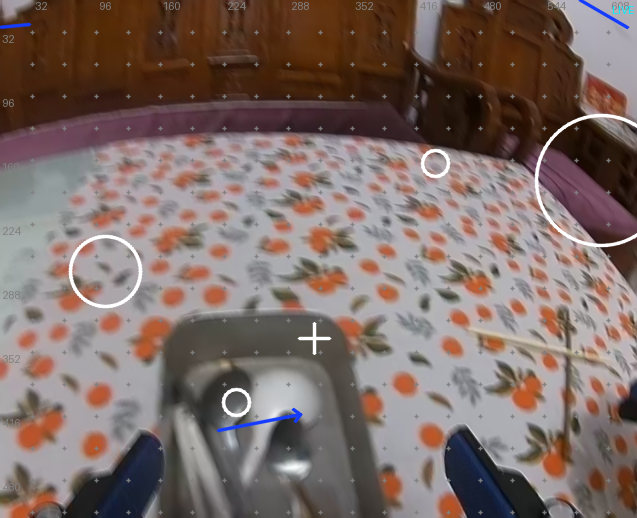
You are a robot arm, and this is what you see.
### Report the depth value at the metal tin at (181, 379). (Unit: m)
0.255

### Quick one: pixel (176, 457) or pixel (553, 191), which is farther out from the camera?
pixel (553, 191)

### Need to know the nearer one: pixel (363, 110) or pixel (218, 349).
pixel (218, 349)

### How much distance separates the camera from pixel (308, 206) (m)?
0.474

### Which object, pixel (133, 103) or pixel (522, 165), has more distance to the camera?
pixel (133, 103)

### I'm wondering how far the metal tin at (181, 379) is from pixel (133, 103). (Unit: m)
1.167

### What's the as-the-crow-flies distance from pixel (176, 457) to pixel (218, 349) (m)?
0.086

